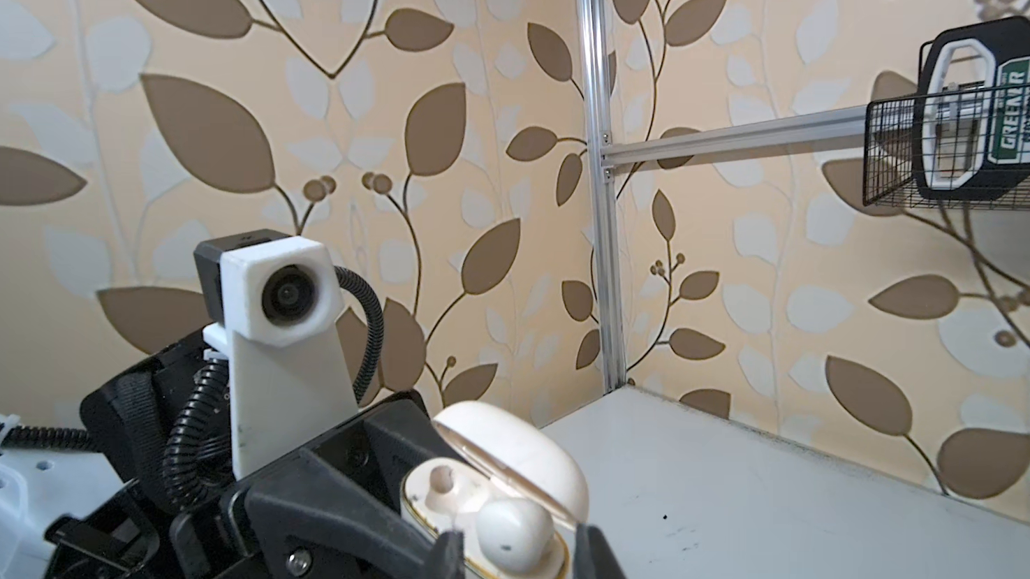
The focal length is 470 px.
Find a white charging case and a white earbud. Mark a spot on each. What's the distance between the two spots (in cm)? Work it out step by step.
White charging case: pixel (517, 464), depth ≈ 12.9 cm
White earbud: pixel (512, 522), depth ≈ 11.6 cm
Offset in the image plane ≈ 0.9 cm
Depth offset = 12.9 − 11.6 = 1.3 cm
Total distance = √(offset in the image plane² + depth offset²) = √(0.9² + 1.3²) = 1.6 cm
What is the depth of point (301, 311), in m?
0.17
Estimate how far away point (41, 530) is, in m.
0.22
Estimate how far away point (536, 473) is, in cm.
12.6
